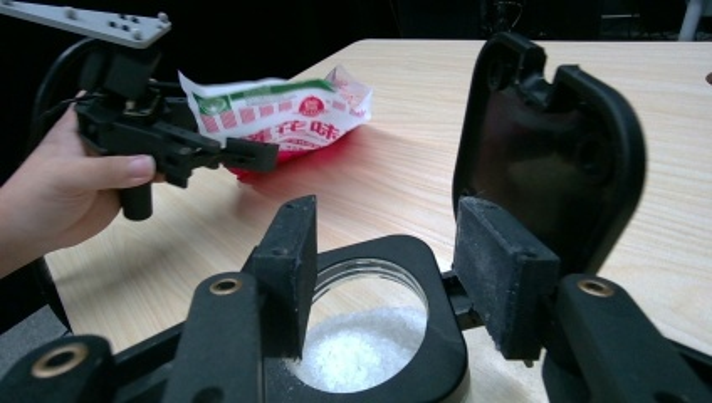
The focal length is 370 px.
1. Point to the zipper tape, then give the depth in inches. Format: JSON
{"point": null, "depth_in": null}
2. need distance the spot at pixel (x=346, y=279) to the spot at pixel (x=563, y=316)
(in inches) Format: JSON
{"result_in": 4.4}
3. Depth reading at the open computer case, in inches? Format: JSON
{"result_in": null}
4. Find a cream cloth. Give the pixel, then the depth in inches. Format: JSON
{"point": null, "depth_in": null}
